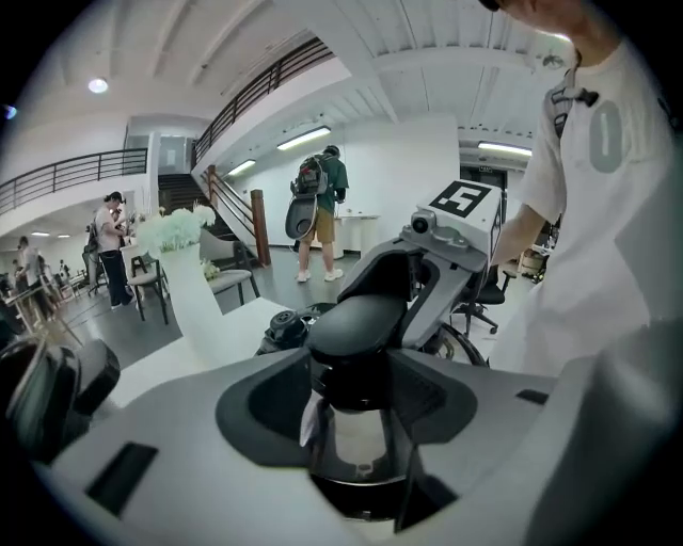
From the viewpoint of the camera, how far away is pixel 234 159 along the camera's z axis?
3.08m

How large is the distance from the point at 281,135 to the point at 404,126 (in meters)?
2.36

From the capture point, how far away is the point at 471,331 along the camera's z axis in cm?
127.5

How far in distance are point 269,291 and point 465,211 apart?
80.57 inches

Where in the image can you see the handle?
[358,325]

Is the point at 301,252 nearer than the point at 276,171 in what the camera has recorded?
Yes

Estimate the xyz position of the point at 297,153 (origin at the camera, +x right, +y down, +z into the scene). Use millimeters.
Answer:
(-1061, -2629, 3000)

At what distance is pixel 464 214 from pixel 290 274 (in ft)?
7.89

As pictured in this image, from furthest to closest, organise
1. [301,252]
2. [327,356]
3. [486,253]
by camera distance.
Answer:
[301,252] > [486,253] > [327,356]

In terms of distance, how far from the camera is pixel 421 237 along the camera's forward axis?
6.34 inches

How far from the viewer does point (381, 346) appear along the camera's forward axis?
9.3cm

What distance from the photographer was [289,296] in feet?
5.80

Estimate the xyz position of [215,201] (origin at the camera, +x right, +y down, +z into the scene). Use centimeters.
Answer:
(-311.1, -170.1, 304.7)

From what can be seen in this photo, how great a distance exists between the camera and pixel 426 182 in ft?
7.41

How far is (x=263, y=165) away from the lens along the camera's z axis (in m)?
3.48

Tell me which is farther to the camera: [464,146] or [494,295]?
[464,146]

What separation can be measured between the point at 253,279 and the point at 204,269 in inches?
13.01

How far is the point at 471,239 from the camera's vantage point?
4.98 inches
